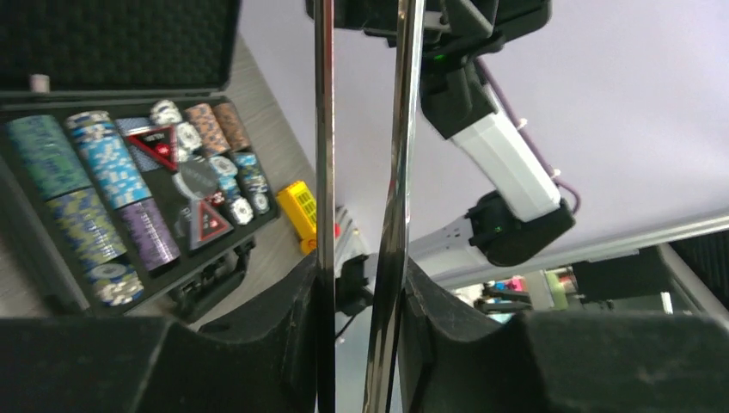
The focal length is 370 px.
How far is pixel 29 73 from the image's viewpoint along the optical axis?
0.33 m

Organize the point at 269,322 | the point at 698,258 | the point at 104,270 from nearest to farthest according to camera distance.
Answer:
the point at 269,322
the point at 104,270
the point at 698,258

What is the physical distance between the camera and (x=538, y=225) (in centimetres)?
44.4

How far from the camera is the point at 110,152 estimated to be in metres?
0.36

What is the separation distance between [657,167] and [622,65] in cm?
22.6

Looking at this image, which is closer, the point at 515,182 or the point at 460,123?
the point at 460,123

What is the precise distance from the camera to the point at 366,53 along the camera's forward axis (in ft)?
2.53

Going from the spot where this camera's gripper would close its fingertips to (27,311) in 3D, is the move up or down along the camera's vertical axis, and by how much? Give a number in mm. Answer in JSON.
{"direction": "down", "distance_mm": 72}

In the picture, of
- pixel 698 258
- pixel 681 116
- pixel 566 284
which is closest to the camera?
pixel 681 116

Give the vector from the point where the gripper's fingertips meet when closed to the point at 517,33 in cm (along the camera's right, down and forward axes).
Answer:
(13.0, -16.4, 15.8)

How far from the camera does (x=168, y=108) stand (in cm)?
45.7

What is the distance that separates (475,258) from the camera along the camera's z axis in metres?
0.52

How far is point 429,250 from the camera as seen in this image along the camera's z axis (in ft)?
1.83

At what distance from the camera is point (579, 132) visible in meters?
0.74

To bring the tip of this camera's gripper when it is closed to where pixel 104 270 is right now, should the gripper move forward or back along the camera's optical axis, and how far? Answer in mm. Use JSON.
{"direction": "forward", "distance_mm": 187}

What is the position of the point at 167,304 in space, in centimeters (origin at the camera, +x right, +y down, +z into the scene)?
(-22.6, 10.9, 42.3)

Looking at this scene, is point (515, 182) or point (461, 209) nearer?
point (515, 182)

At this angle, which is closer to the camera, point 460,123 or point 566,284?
point 460,123

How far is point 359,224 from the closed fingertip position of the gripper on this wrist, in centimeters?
83.0

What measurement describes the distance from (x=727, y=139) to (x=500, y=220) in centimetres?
57.3

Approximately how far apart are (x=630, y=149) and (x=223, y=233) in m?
0.78

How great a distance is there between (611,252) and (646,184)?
16.9 centimetres

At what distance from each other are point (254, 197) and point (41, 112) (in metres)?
0.28

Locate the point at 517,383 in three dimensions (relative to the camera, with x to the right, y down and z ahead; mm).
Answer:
(14, 15, 33)

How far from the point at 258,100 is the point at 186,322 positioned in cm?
47.7

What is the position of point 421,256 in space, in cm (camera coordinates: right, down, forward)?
(8.7, 7.3, 56.6)

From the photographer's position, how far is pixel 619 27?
0.65m
